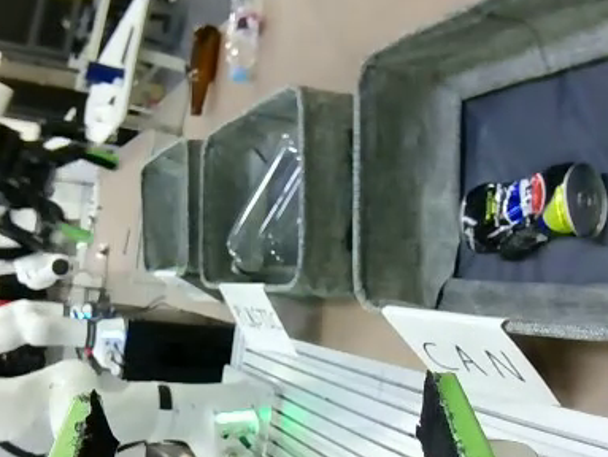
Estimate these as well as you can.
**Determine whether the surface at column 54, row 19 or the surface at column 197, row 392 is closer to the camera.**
Checking the surface at column 54, row 19 against the surface at column 197, row 392, the one with less depth is the surface at column 197, row 392.

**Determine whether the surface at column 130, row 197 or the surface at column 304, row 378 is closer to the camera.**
Checking the surface at column 130, row 197 against the surface at column 304, row 378, the one with less depth is the surface at column 304, row 378.

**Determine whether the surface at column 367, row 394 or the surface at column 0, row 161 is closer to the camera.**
Checking the surface at column 367, row 394 against the surface at column 0, row 161, the one with less depth is the surface at column 0, row 161.

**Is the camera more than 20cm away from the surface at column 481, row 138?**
yes

